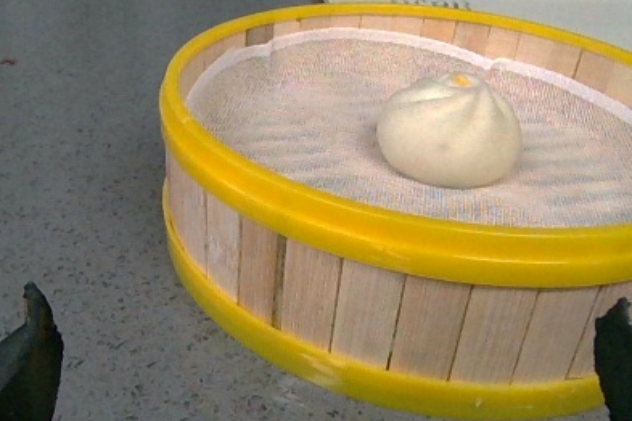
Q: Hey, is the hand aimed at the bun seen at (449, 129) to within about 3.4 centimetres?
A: no
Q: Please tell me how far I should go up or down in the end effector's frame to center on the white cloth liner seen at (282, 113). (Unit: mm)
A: 48 millimetres down
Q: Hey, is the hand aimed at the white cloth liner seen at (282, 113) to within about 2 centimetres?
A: no
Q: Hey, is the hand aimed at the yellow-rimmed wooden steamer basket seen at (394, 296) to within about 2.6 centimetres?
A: no
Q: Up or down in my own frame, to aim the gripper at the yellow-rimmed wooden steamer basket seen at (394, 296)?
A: down
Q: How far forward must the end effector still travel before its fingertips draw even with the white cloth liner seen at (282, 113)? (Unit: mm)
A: about 212 millimetres
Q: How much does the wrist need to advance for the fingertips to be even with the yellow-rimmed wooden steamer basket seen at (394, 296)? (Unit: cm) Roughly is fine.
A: about 6 centimetres
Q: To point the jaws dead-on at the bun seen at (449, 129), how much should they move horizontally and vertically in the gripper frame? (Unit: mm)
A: 63 millimetres right; 31 millimetres down
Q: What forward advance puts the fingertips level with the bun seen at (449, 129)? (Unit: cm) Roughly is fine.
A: about 15 centimetres
